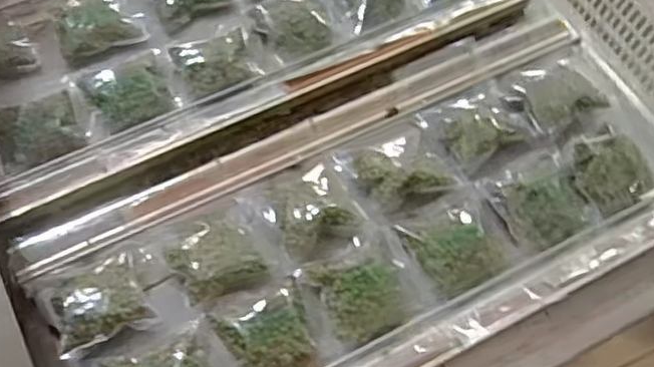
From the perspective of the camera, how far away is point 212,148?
0.67 metres

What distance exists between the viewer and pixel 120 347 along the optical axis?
54.9 cm

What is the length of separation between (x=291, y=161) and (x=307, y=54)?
128 millimetres

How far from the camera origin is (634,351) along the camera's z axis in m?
1.45

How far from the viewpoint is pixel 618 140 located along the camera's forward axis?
2.142 ft

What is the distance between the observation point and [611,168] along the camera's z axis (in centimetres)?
65.2

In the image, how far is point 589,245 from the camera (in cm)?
63.2

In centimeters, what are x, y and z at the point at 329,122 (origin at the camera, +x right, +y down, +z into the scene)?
(0.0, -5.9, 65.0)

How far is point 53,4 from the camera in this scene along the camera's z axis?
69.9cm

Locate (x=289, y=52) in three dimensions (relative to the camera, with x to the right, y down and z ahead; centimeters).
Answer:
(-4.2, -13.6, 69.3)

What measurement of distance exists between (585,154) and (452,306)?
20.0 cm

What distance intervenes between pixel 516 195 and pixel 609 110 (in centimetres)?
15.0

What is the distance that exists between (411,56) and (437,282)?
0.26 meters

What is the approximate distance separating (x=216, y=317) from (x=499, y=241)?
0.27 m

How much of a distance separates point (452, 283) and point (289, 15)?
317 mm

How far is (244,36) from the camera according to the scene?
27.48 inches

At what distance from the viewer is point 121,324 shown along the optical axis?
21.00 inches

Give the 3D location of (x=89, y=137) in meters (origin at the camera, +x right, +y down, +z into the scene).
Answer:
(-0.232, -0.044, 0.626)
